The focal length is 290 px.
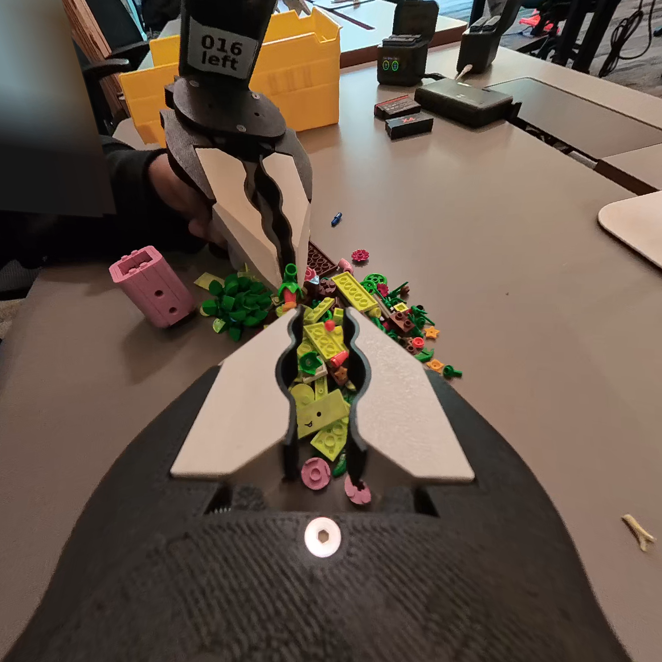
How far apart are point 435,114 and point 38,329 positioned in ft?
1.784

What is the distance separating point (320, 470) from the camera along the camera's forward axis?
15.7cm

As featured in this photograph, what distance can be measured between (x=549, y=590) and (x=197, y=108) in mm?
252

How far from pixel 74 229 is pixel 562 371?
419 millimetres

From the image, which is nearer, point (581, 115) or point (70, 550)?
point (70, 550)

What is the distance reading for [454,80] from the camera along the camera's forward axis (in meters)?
0.442

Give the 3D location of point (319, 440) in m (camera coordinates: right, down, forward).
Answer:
(-0.007, 0.062, 0.165)

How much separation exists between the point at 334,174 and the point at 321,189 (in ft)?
0.116

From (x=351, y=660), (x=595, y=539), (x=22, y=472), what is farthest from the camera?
(x=22, y=472)

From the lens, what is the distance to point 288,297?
6.25 inches

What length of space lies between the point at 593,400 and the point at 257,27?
29.0 centimetres

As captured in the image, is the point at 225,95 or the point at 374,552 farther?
the point at 225,95

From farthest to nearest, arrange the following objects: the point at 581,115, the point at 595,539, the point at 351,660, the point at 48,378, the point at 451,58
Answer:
1. the point at 451,58
2. the point at 581,115
3. the point at 48,378
4. the point at 595,539
5. the point at 351,660

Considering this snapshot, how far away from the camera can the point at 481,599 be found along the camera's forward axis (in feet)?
0.141

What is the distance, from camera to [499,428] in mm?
166

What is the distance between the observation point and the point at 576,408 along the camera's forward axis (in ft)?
0.549

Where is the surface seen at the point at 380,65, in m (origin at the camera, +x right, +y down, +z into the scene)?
(0.085, -0.456, 0.512)

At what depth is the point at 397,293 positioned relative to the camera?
0.756ft

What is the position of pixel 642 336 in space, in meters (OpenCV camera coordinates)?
(0.197, 0.004, 0.190)

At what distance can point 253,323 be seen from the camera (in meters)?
0.211

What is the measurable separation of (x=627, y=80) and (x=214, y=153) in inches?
128.11

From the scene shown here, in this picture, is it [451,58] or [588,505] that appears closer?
[588,505]

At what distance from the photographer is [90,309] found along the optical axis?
26.1 cm
